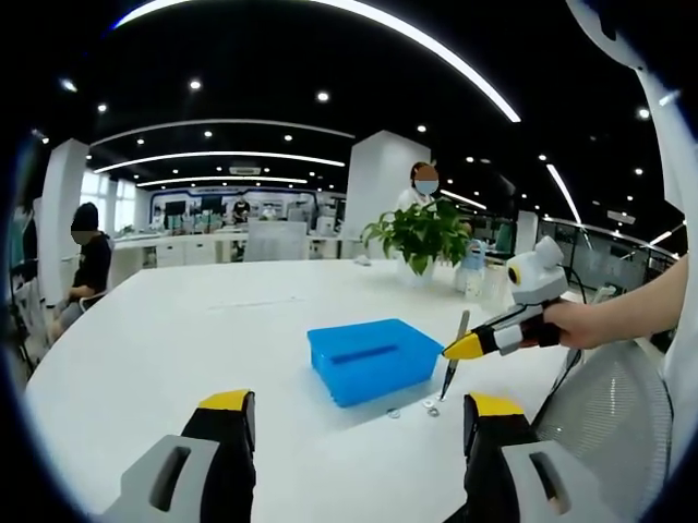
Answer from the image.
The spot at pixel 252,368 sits 30 centimeters from the camera.
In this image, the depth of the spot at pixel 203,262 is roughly 210 centimeters.
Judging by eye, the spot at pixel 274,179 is 441 centimeters from the camera.
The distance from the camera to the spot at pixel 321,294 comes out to 66 centimeters.
